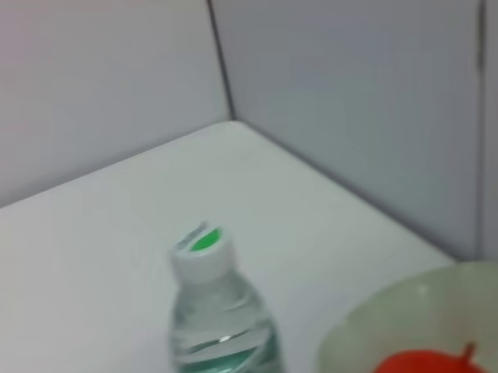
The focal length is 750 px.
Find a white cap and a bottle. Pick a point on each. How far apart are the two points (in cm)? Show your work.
White cap: pixel (203, 257), depth ≈ 35.5 cm
Bottle: pixel (224, 335), depth ≈ 37.6 cm
Offset across the image ≈ 4.1 cm
Depth offset = 37.6 - 35.5 = 2.1 cm
Distance = √(offset across the image² + depth offset²) = √(4.1² + 2.1²) = 4.6 cm
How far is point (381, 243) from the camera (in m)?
0.64
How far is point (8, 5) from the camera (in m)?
0.71
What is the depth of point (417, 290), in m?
0.50
